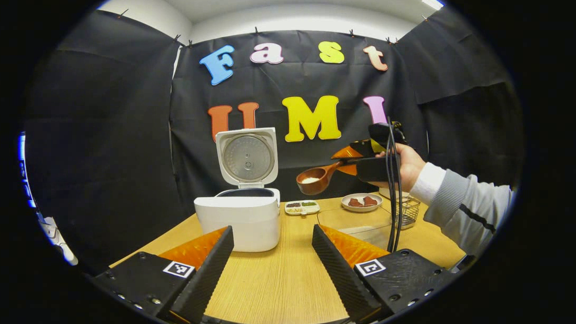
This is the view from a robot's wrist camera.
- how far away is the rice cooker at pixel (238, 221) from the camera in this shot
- 15.0in.
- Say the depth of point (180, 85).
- 34.5in.
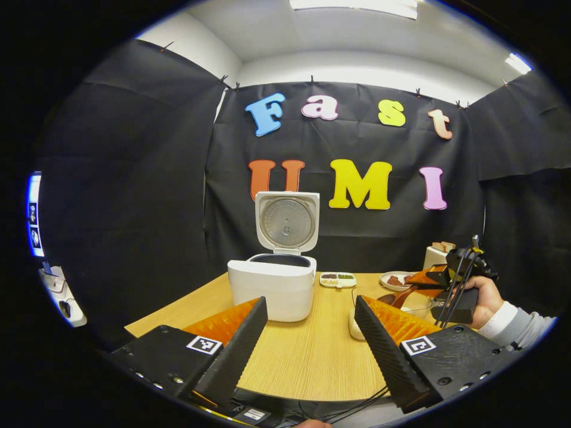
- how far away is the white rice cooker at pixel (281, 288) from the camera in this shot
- 16.8in.
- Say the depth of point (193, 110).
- 35.4in.
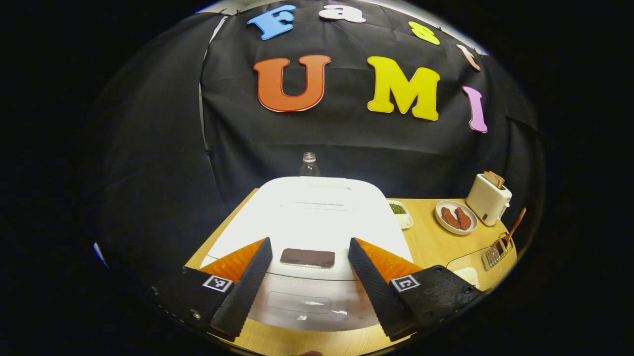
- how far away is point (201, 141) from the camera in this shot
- 22.6in.
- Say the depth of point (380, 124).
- 21.7in.
